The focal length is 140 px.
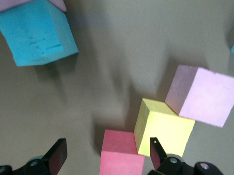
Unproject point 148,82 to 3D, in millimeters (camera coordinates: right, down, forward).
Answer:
(49, -8, 225)

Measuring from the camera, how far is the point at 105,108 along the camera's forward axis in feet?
0.767

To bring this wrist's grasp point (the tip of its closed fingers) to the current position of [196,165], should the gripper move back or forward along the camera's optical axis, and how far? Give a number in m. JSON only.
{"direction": "back", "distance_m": 0.068}

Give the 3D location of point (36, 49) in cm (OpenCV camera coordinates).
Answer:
(-9.2, -4.4, 15.9)

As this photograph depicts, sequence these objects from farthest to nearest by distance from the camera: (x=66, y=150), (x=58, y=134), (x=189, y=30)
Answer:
(x=58, y=134)
(x=189, y=30)
(x=66, y=150)

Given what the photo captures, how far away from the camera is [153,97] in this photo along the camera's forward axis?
9.04 inches

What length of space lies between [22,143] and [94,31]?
0.230 metres

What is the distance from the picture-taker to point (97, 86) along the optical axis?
8.90 inches

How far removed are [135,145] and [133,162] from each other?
0.025m

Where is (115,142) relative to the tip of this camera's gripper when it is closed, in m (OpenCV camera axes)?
(0.008, 0.021, 0.044)

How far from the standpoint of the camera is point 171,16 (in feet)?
0.668

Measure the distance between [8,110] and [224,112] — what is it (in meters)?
0.321

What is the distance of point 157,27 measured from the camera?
8.14 inches

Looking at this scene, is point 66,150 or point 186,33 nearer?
point 66,150

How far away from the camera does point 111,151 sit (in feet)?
0.612

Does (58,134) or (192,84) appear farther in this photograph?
(58,134)

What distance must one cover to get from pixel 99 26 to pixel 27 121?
19.8 centimetres

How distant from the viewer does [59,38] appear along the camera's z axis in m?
0.161

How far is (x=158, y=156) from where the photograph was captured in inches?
4.55

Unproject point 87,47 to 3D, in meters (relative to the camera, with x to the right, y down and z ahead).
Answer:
(-0.045, -0.061, 0.214)

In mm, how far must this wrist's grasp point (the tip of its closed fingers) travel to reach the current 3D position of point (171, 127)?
79

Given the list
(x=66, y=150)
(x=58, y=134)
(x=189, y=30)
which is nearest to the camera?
(x=66, y=150)

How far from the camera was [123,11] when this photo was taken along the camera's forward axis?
20.3cm

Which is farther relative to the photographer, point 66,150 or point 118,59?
point 118,59

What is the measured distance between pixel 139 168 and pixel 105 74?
143 mm

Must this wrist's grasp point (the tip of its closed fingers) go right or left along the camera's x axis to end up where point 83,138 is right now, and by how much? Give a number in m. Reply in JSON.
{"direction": "left", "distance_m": 0.048}

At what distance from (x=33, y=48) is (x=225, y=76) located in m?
0.223
